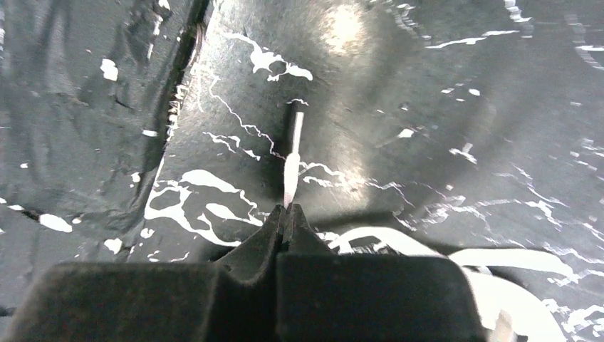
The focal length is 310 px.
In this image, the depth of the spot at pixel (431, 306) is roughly 3.0cm.
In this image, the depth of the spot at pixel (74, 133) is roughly 13.5cm.
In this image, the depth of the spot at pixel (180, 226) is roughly 16.3cm.
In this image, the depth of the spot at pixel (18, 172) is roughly 14.2cm.
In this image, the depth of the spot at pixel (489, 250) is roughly 19.1cm.
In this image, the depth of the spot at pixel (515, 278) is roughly 20.6cm.
